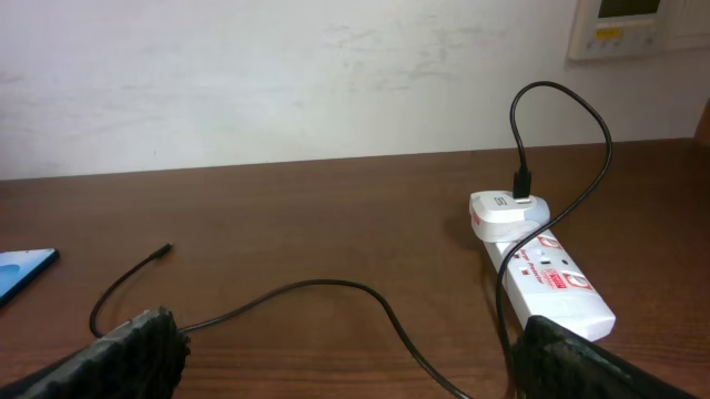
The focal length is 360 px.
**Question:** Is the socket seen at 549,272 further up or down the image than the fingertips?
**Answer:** up

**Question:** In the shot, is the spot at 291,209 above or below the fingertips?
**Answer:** above

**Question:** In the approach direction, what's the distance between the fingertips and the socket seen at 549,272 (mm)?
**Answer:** 188

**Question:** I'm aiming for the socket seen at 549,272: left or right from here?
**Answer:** right

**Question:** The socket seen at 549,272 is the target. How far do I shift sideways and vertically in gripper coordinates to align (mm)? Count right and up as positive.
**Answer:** 172, -118

